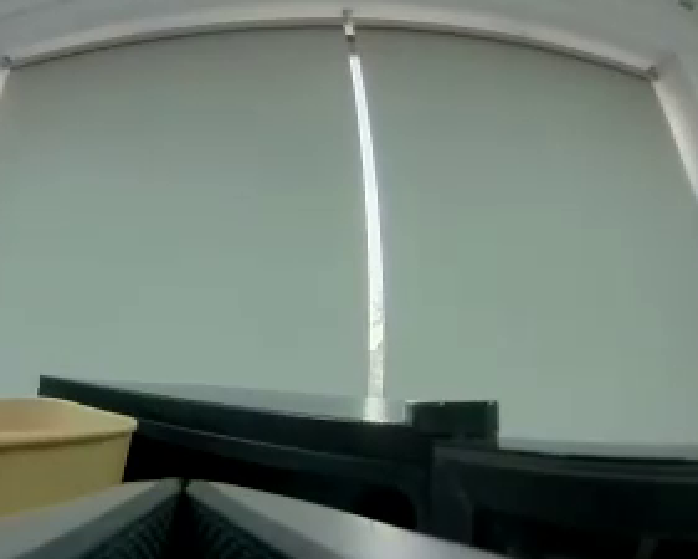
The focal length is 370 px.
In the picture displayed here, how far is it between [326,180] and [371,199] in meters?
0.17

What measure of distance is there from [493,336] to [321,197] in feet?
2.47

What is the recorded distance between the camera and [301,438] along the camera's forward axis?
0.722 feet

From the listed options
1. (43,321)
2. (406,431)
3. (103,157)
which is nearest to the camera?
(406,431)

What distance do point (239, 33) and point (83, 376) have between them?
63.41 inches

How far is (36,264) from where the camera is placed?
108.4 centimetres

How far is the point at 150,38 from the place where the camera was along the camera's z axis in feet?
4.67

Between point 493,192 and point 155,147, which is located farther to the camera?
point 493,192

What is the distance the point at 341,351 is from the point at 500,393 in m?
0.57

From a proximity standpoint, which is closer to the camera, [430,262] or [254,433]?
[254,433]

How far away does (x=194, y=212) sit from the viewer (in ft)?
4.13

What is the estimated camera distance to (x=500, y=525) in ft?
0.46

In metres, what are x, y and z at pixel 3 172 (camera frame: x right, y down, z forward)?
(-1.449, -0.526, 1.143)

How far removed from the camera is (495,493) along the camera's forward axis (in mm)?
144

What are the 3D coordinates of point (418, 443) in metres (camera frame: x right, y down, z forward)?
(0.041, 0.086, 0.205)

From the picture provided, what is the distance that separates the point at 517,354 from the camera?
136.4 cm

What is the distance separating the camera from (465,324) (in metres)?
1.35

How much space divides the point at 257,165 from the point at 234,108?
287mm

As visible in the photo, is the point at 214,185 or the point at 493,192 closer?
the point at 214,185

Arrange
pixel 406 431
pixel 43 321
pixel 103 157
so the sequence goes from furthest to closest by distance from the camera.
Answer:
1. pixel 103 157
2. pixel 43 321
3. pixel 406 431

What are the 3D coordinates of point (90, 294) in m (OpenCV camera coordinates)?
(-0.895, 0.046, 1.107)

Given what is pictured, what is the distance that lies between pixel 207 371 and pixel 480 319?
3.072 ft

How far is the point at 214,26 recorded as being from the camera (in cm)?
147.1
